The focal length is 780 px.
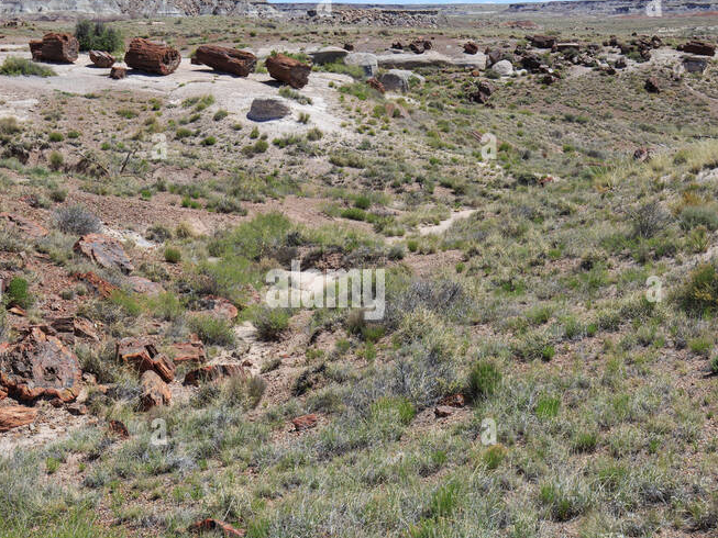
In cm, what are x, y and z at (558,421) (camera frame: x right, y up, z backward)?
(212, -164, -832)

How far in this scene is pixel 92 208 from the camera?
18270 millimetres

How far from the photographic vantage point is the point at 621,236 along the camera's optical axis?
14855mm

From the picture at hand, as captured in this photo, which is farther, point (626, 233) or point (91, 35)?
point (91, 35)

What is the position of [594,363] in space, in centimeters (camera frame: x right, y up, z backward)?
(299, -123, -1001)

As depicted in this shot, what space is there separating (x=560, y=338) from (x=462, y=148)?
797 inches

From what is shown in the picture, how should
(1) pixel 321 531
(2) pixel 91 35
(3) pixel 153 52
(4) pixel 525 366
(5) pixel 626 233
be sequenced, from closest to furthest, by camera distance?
(1) pixel 321 531
(4) pixel 525 366
(5) pixel 626 233
(3) pixel 153 52
(2) pixel 91 35

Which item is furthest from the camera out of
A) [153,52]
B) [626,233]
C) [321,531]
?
[153,52]

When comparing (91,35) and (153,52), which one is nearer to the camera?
(153,52)

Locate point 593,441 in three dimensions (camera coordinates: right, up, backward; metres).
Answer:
(2.36, -1.75, -7.84)

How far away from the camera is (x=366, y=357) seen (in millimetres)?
11606

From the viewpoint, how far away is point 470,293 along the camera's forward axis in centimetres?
1351

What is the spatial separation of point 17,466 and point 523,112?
35.4 meters

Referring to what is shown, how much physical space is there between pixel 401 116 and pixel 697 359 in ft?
80.0

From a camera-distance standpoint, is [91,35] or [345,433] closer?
[345,433]

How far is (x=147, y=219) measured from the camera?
18568 mm

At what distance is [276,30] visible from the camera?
74.6 m

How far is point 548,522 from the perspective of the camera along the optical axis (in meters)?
6.43

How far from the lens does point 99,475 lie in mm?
8495

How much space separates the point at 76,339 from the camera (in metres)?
12.3

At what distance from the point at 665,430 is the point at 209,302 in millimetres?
9325

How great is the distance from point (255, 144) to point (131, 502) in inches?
774

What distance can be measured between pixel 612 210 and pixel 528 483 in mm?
11077
